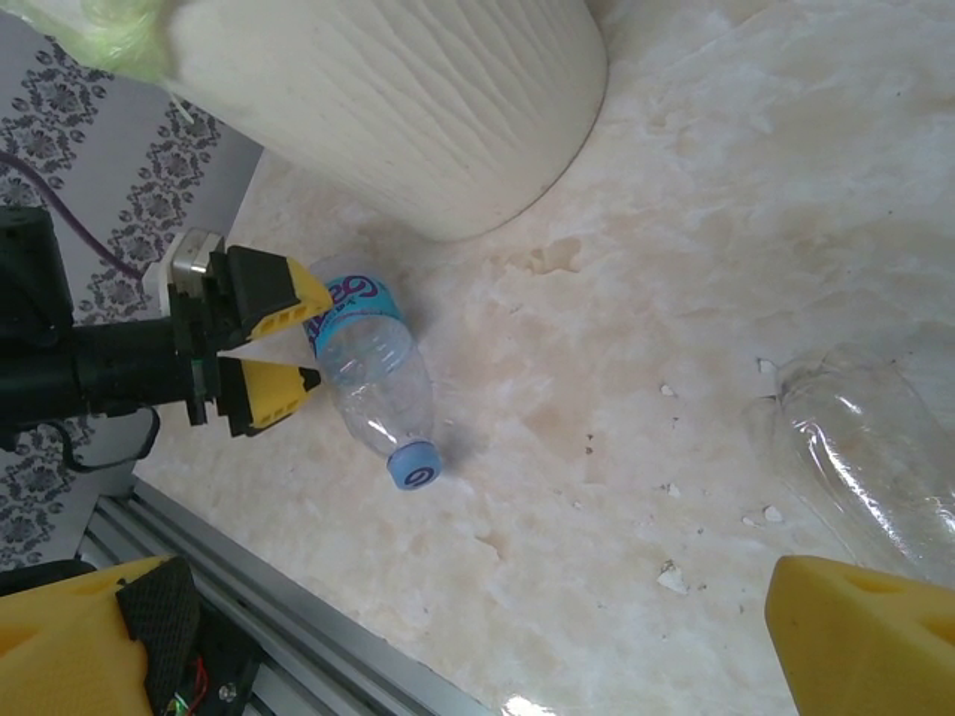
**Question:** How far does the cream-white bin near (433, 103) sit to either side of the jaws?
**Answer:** 2.5 centimetres to the left

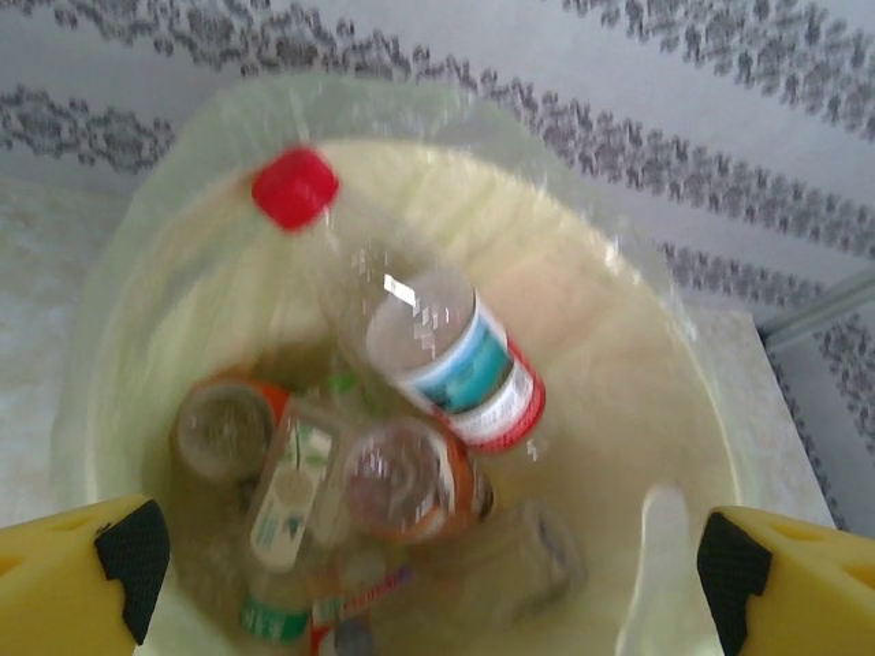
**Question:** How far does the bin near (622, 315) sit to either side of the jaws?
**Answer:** 10.1 centimetres to the right

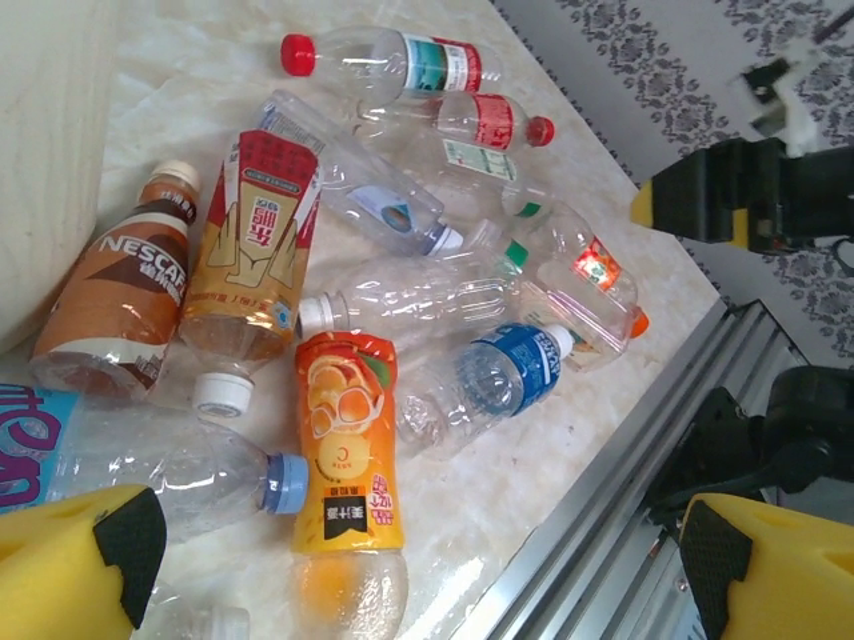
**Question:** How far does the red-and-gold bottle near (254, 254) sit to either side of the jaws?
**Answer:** 9.6 centimetres to the left

